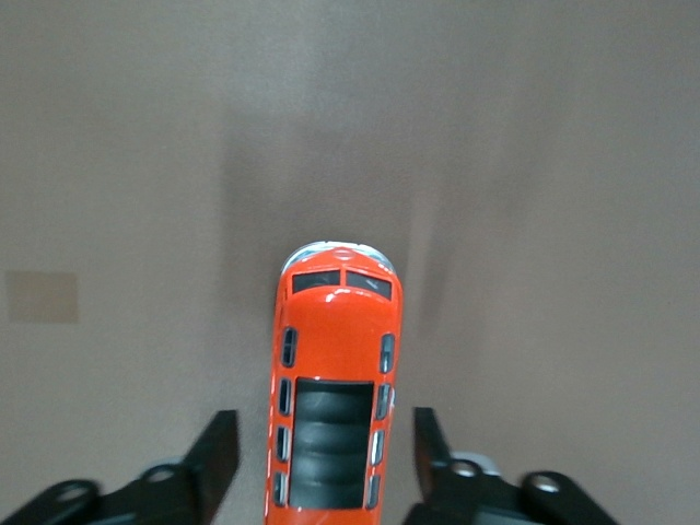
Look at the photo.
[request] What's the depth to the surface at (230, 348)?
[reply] Roughly 20 centimetres.
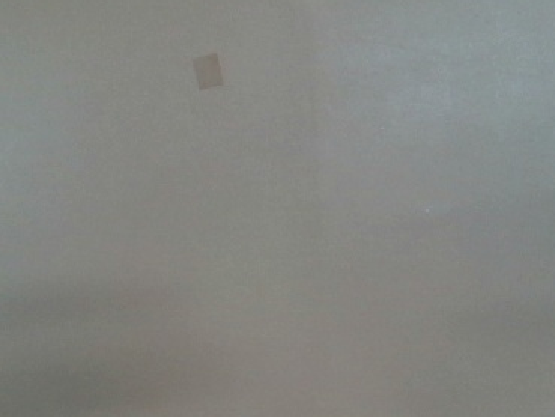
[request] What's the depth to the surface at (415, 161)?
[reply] Roughly 57 centimetres.
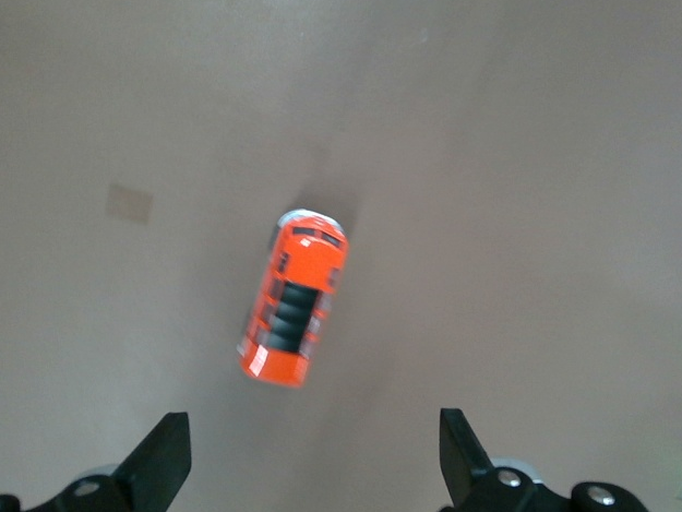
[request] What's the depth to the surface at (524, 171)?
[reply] Roughly 34 centimetres.
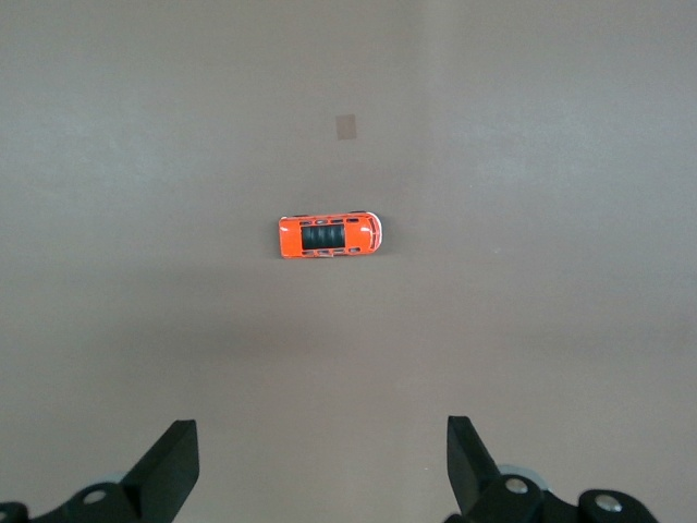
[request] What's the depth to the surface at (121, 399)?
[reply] Roughly 59 centimetres.
